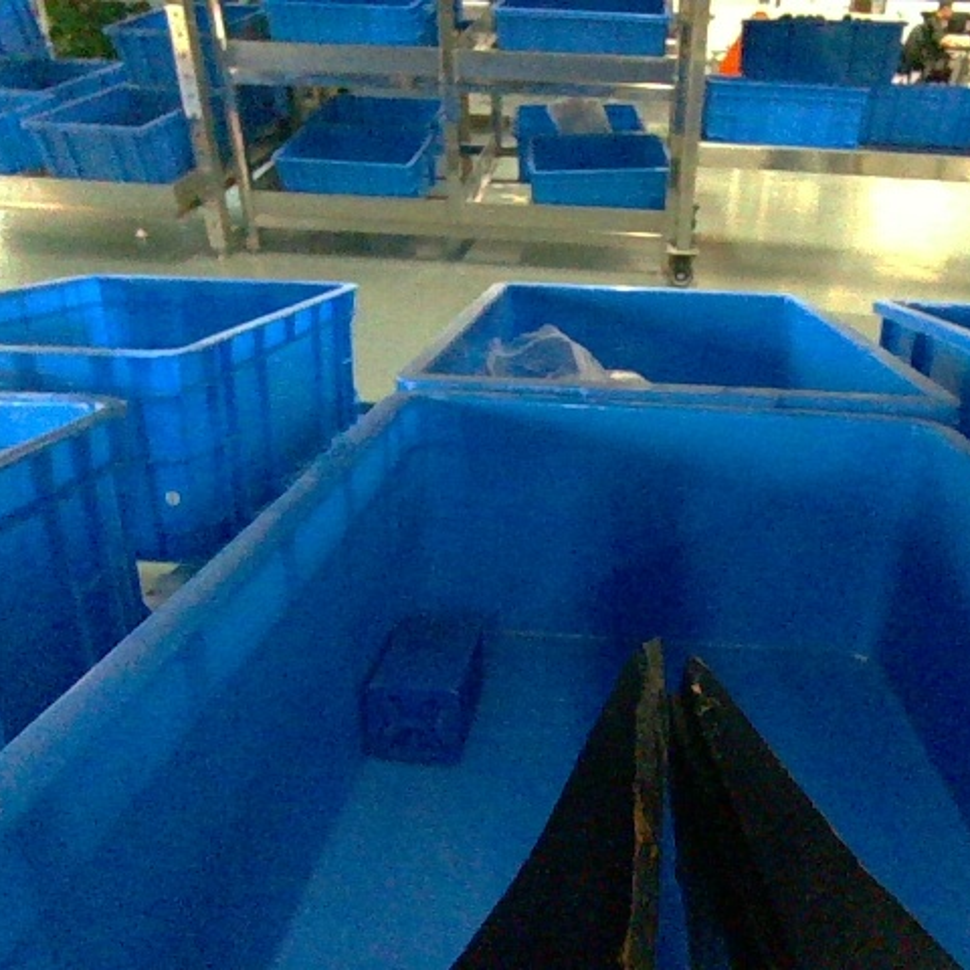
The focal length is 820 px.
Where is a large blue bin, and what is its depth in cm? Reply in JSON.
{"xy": [768, 348], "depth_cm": 91.9}
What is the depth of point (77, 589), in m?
0.41
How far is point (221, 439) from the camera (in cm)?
62.2
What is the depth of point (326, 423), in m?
0.85
